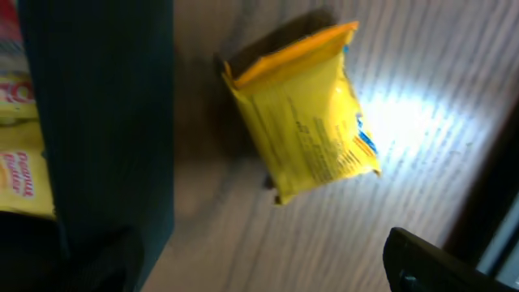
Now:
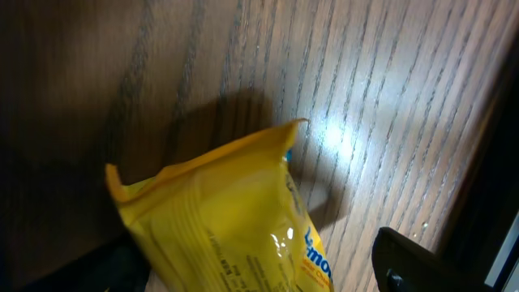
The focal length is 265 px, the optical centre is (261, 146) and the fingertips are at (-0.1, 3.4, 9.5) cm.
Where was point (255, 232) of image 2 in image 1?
[321, 100]
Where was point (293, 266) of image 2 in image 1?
[346, 130]
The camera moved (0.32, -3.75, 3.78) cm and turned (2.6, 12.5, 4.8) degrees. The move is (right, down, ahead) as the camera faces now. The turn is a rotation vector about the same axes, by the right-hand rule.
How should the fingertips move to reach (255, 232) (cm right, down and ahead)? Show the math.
In image 1: (321, 100)
Lens distortion: small
With the camera's turn undone = (321, 100) rotated by (-2.6, -12.5, -4.8) degrees = (259, 111)
Parallax in y = 111 - 232 = -121 px
Pixels from centre = 111 - 146 = -35 px
Depth = (focal length · move down - pixels from centre · move ahead) / parallax = (265 · (-3.75) - (-35) · 3.78) / (-121) = (-993.75 - (-132.3)) / (-121) = -861.45 / (-121) = 7.1 cm
Right of the camera = (x - centre x) · depth / focal length = (255 - 261) · 7.1 / 265 = -0.2 cm
Down from the camera = (y - centre y) · depth / focal length = (232 - 146) · 7.1 / 265 = 2.3 cm
From the fingertips = (right, down, depth) - fingertips = (-0.2, 2.3, 7.1) - (-0.1, 3.4, 9.5) = (-0.1, -1.1, -2.4) cm
If I closed now, would that point be between the fingertips? no
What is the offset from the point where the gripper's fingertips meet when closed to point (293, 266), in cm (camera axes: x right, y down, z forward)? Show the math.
In image 1: (346, 130)
Lens distortion: small
With the camera's turn undone = (346, 130) rotated by (-2.6, -12.5, -4.8) degrees = (284, 138)
Parallax in y = 138 - 266 = -128 px
Pixels from centre = 138 - 146 = -8 px
Depth = (focal length · move down - pixels from centre · move ahead) / parallax = (265 · (-3.75) - (-8) · 3.78) / (-128) = (-993.75 - (-30.24)) / (-128) = -963.51 / (-128) = 7.5 cm
Right of the camera = (x - centre x) · depth / focal length = (293 - 261) · 7.5 / 265 = 0.9 cm
Down from the camera = (y - centre y) · depth / focal length = (266 - 146) · 7.5 / 265 = 3.4 cm
From the fingertips = (right, down, depth) - fingertips = (0.9, 3.4, 7.5) - (-0.1, 3.4, 9.5) = (1.0, 0.0, -2.0) cm
If I closed now, would that point be between the fingertips? yes
